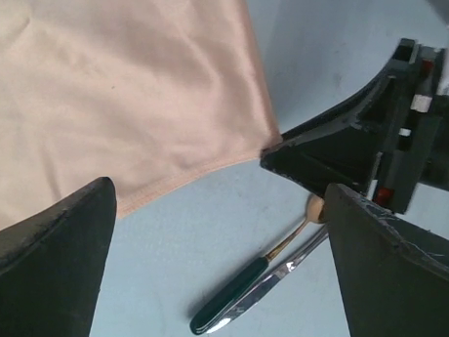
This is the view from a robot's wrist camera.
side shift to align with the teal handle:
2 centimetres right
